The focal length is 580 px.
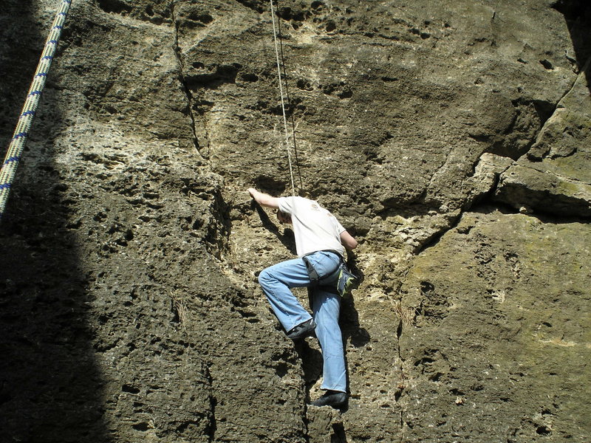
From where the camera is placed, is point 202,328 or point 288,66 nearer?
point 202,328

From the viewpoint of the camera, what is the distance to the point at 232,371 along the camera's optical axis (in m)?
3.31

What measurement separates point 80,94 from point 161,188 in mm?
963

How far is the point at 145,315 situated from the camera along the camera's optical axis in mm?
3229

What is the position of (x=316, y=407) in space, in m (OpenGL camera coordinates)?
(0.12, -1.10, -3.43)

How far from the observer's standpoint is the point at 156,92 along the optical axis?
4289mm

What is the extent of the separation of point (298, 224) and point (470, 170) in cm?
154

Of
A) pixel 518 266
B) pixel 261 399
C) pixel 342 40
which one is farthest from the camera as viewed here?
pixel 342 40

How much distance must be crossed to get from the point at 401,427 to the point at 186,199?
1968mm

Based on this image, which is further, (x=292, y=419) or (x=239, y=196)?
(x=239, y=196)

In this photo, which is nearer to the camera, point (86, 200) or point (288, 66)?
point (86, 200)

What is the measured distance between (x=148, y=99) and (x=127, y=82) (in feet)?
0.64

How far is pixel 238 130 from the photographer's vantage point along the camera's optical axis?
4402 millimetres

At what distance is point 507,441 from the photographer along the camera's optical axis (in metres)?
3.45

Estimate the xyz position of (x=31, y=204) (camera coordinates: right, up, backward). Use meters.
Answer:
(-1.53, 0.10, -3.37)

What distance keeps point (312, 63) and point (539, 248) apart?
224 centimetres

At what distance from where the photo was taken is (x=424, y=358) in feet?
12.3

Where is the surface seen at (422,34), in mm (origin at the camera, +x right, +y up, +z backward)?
(1097, 1621, -5035)

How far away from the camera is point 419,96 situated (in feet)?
15.5

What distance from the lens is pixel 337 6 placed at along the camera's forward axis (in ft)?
16.5

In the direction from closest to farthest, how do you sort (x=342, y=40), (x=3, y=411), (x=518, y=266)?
(x=3, y=411)
(x=518, y=266)
(x=342, y=40)

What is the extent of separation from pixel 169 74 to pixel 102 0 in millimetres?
836

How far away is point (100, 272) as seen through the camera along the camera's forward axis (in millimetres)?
3277
